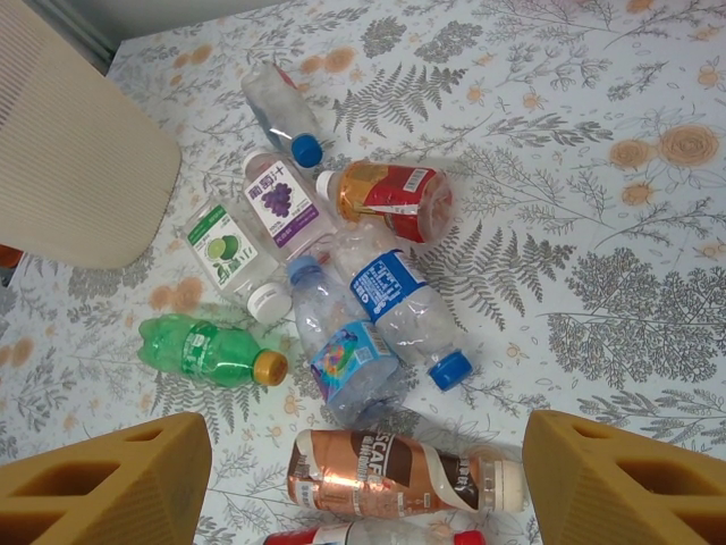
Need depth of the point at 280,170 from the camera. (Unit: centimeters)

The depth is 46.5 centimeters.

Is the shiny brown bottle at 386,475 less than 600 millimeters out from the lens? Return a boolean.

True

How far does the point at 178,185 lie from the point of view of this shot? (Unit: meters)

The camera is 0.590 meters from the point at 178,185.

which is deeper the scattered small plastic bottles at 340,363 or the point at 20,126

The point at 20,126 is the farther one.

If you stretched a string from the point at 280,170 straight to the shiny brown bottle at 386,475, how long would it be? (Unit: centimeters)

Looks like 30.9 centimeters.

